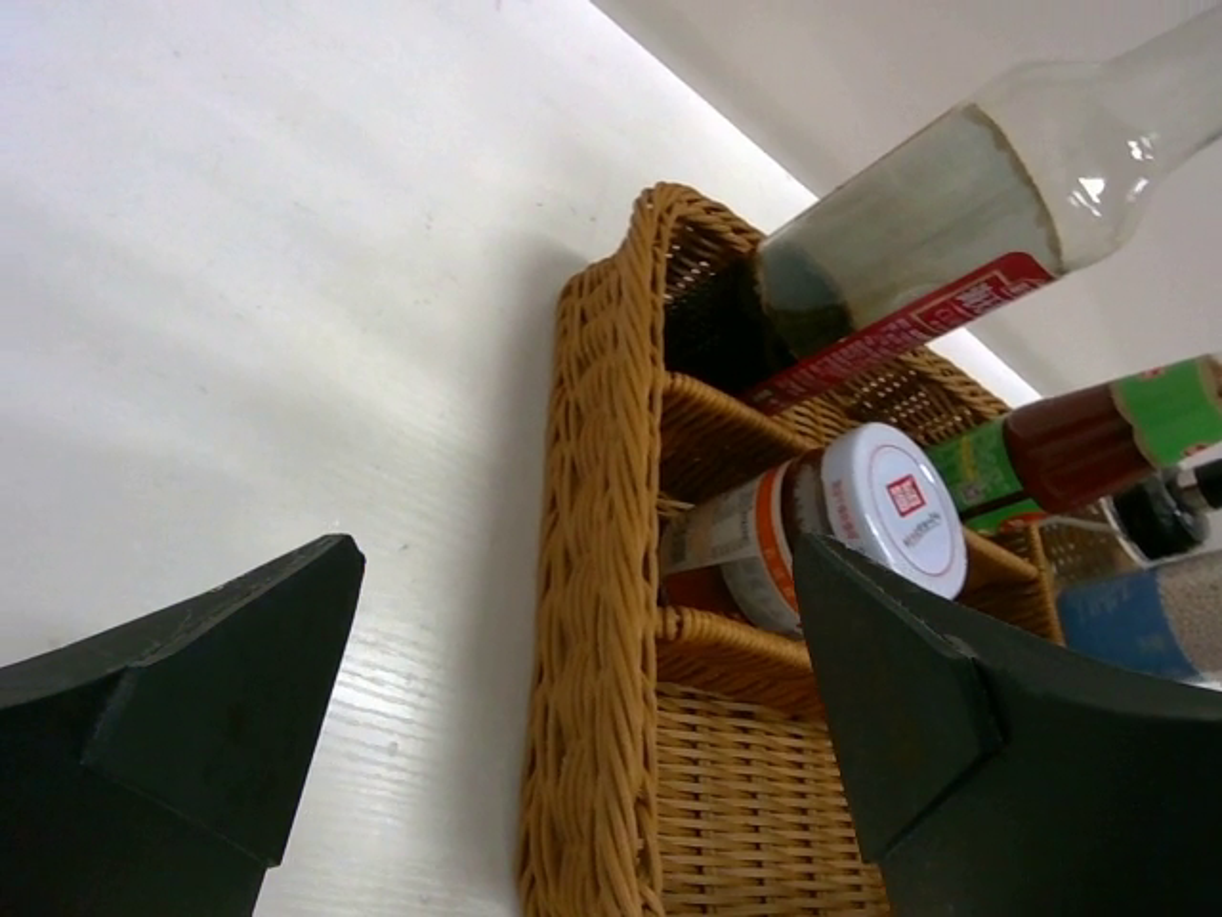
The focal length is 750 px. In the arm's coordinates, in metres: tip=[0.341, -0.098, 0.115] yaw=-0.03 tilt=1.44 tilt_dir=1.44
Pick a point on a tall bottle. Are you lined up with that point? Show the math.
Tall bottle: pixel (917, 230)
Spot straight below the gripper: (373, 662)
Gap right in the picture ~ 0.098 m
Gap up in the picture ~ 0.119 m
Picture right, in the arm's axes = (cos(yaw), sin(yaw)) = (cos(-0.03), sin(-0.03)) = (1.000, -0.030)
Picture up, in the arm's axes = (-sin(yaw), cos(yaw)) = (0.030, 1.000)
Move = gap right * picture right + gap up * picture up = 0.098 * (1.000, -0.030) + 0.119 * (0.030, 1.000) = (0.102, 0.116) m
Goal = tip + move = (0.341, -0.098) + (0.102, 0.116) = (0.443, 0.018) m
Distance to move = sqrt(0.102**2 + 0.116**2) = 0.154 m
Lined up (within 0.02 m)? 0.154 >= 0.02, so no
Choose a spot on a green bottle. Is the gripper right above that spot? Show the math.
Green bottle: pixel (1089, 432)
Spot straight below the gripper: (373, 662)
Gap right in the picture ~ 0.247 m
Gap up in the picture ~ 0.108 m
Picture right, in the arm's axes = (cos(yaw), sin(yaw)) = (cos(-0.03), sin(-0.03)) = (1.000, -0.030)
Picture up, in the arm's axes = (-sin(yaw), cos(yaw)) = (0.030, 1.000)
Move = gap right * picture right + gap up * picture up = 0.247 * (1.000, -0.030) + 0.108 * (0.030, 1.000) = (0.250, 0.101) m
Goal = tip + move = (0.341, -0.098) + (0.250, 0.101) = (0.591, 0.003) m
Distance to move = sqrt(0.250**2 + 0.101**2) = 0.270 m
Lined up (within 0.02 m)? 0.270 >= 0.02, so no
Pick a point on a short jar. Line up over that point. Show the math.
Short jar: pixel (877, 507)
Spot straight below the gripper: (373, 662)
Gap right in the picture ~ 0.110 m
Gap up in the picture ~ 0.042 m
Picture right, in the arm's axes = (cos(yaw), sin(yaw)) = (cos(-0.03), sin(-0.03)) = (1.000, -0.030)
Picture up, in the arm's axes = (-sin(yaw), cos(yaw)) = (0.030, 1.000)
Move = gap right * picture right + gap up * picture up = 0.110 * (1.000, -0.030) + 0.042 * (0.030, 1.000) = (0.111, 0.039) m
Goal = tip + move = (0.341, -0.098) + (0.111, 0.039) = (0.452, -0.059) m
Distance to move = sqrt(0.111**2 + 0.039**2) = 0.118 m
Already lined up (within 0.02 m)? 0.118 >= 0.02, so no
